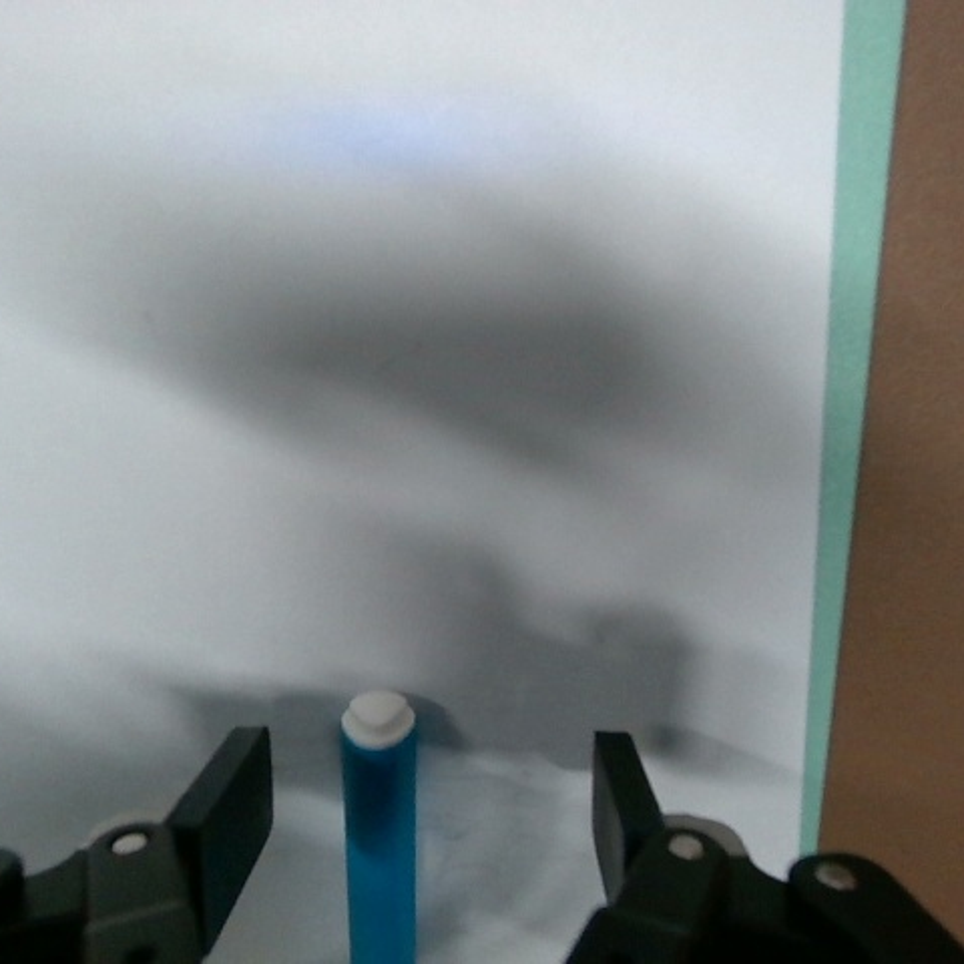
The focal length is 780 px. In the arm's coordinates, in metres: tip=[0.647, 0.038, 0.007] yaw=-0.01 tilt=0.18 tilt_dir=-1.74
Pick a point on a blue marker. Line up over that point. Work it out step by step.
Blue marker: pixel (378, 724)
Where the gripper would land: (440, 744)
Gap right in the image ≈ -0.011 m
Gap up in the image ≈ 0.011 m
Image right, in the arm's axes = (cos(yaw), sin(yaw)) = (cos(-0.01), sin(-0.01)) = (1.000, -0.010)
Image up, in the arm's axes = (-sin(yaw), cos(yaw)) = (0.010, 1.000)
Move = gap right × image right + gap up × image up = -0.011 × (1.000, -0.010) + 0.011 × (0.010, 1.000) = (-0.011, 0.011) m
New position = tip + move = (0.647, 0.038) + (-0.011, 0.011) = (0.636, 0.049) m
Distance to move = √((-0.011)² + 0.011²) = 0.016 m
Lined up before moving (within 0.02 m)? 0.016 < 0.02, so yes
